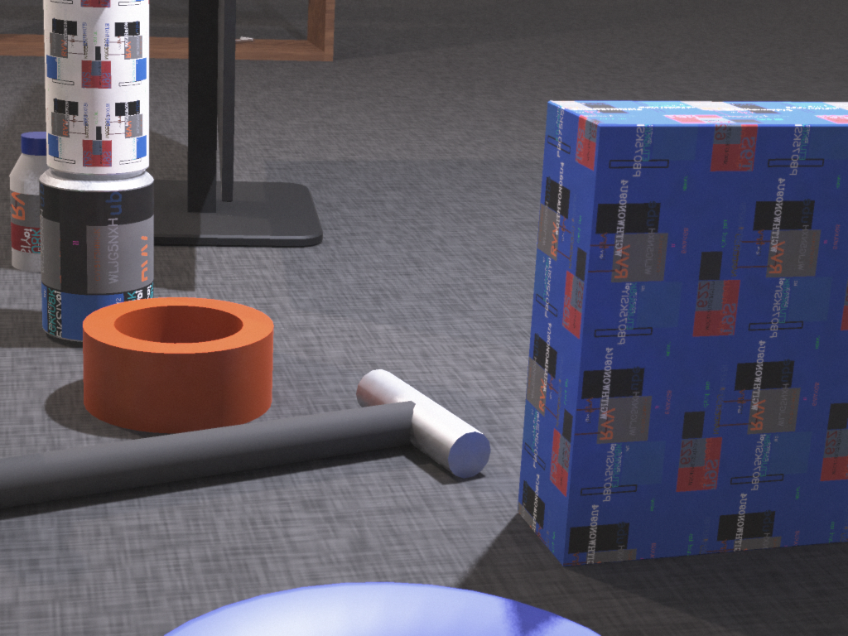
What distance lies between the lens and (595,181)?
2.219 ft

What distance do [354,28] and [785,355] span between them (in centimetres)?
226.6

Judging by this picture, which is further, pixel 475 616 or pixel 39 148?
pixel 39 148

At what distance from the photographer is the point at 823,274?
0.724 metres

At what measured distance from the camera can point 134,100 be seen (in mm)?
985

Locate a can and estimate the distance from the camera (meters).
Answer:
(93, 248), 0.989 meters

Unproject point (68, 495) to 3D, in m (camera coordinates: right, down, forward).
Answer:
(-0.179, 0.089, 0.769)

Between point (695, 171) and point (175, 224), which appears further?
point (175, 224)

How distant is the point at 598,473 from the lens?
28.38 inches

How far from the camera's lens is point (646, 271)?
69.7 centimetres

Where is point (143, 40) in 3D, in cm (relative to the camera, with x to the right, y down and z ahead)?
(-18.0, -17.8, 98.4)

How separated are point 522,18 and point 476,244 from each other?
2.007 meters

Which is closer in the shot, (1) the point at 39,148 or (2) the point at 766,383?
(2) the point at 766,383

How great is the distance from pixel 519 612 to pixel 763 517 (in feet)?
0.573

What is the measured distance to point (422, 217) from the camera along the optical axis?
142.1cm

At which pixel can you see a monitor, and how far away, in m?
[253, 201], 1.404 m

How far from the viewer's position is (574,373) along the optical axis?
0.708 m

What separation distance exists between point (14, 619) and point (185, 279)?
1.792ft

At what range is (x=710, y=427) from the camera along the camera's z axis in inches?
28.79
